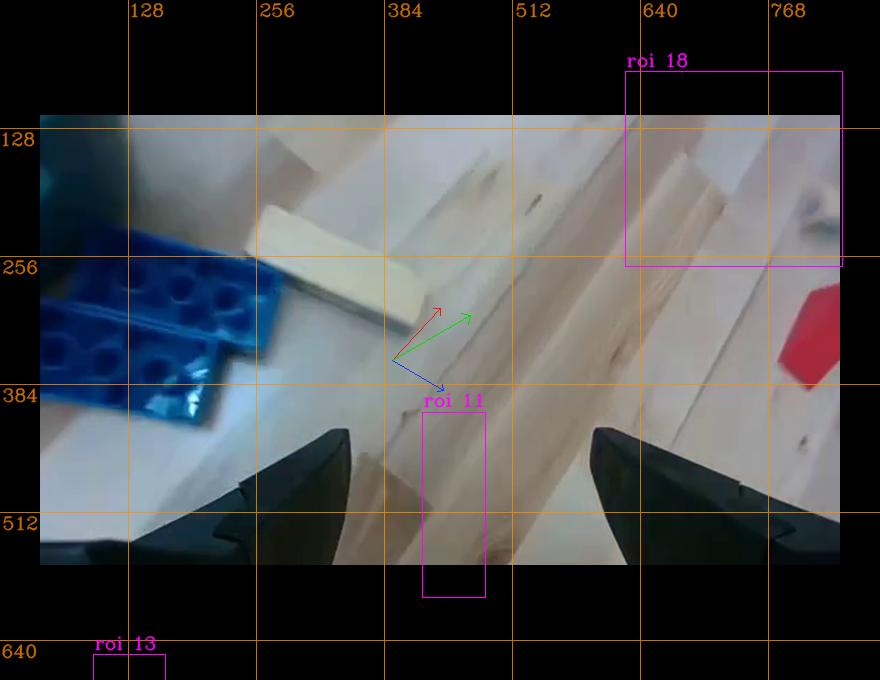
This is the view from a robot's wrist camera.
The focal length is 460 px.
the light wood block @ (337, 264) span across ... 27 millimeters
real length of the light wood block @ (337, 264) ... 76 millimeters
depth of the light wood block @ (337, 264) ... 191 millimeters
